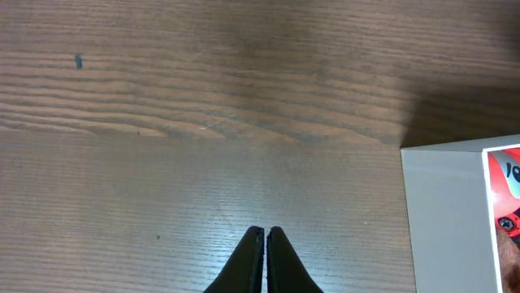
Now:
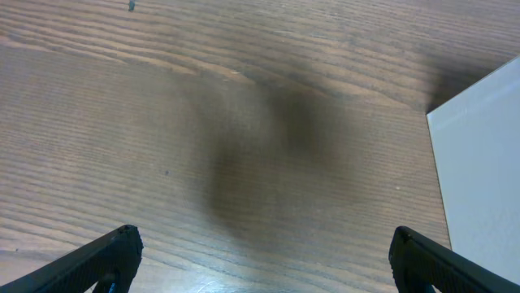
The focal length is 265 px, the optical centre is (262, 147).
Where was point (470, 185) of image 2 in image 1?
[425, 231]
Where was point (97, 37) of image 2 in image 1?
[54, 107]
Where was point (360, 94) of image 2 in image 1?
[330, 134]
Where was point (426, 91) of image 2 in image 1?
[397, 121]
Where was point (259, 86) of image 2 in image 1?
[229, 140]
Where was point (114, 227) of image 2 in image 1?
[126, 288]
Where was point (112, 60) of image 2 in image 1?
[78, 131]
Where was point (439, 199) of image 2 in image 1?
[403, 228]
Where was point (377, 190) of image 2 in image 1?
[347, 228]
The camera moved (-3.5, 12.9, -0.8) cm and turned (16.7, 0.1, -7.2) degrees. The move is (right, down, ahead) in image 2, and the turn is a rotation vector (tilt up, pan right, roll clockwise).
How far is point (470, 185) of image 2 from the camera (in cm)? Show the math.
Same point in image 1: (425, 231)
Lens distortion: small
With the camera's turn undone = (425, 231) rotated by (-16.7, -0.1, 7.2) degrees = (432, 352)
Parallax in y = 352 - 185 = 167 px
Pixels from centre = 352 - 147 = 205 px
Depth = (focal length * move down - pixels from centre * move ahead) / parallax = (265 * 12.9 - 205 * (-0.8)) / 167 = (3418.5 - (-164)) / 167 = 3582.5 / 167 = 21.5 cm
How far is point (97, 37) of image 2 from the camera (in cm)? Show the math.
Same point in image 1: (54, 107)
Lens distortion: small
With the camera's turn undone = (54, 107) rotated by (-16.7, -0.1, 7.2) degrees = (58, 159)
Parallax in y = 159 - 37 = 122 px
Pixels from centre = 159 - 147 = 12 px
Depth = (focal length * move down - pixels from centre * move ahead) / parallax = (265 * 12.9 - 12 * (-0.8)) / 122 = (3418.5 - (-9.6)) / 122 = 3428.1 / 122 = 28.1 cm
